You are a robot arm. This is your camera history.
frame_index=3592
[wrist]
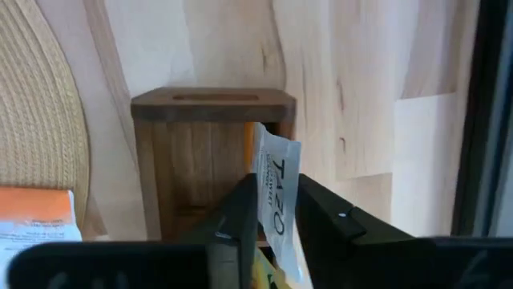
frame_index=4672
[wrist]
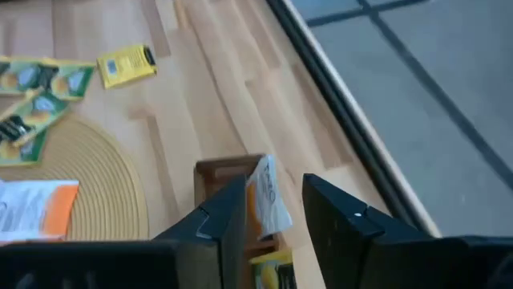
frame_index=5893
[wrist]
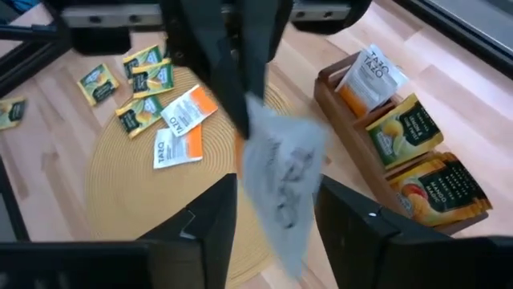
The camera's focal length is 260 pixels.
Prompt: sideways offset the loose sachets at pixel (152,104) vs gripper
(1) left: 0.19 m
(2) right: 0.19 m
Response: (1)

